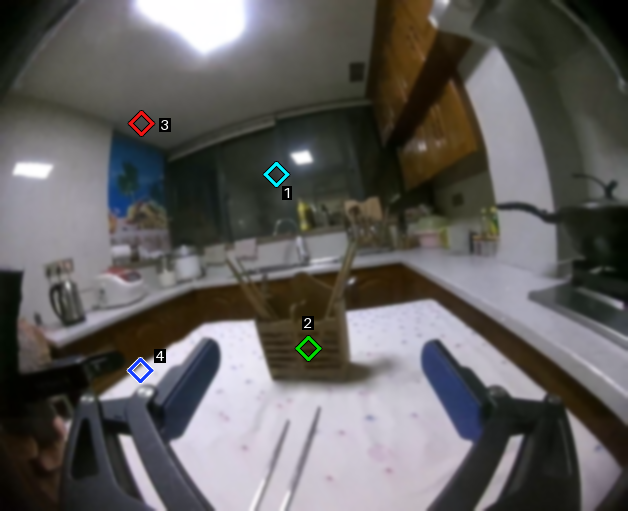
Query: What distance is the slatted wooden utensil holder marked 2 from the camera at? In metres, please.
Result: 0.382 m
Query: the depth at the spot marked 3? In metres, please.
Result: 1.418 m
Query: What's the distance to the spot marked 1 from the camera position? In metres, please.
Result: 2.138 m
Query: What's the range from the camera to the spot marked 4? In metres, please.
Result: 0.432 m
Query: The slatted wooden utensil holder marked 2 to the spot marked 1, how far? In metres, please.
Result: 2.076 m
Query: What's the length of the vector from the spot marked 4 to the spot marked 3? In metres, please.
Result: 2.183 m
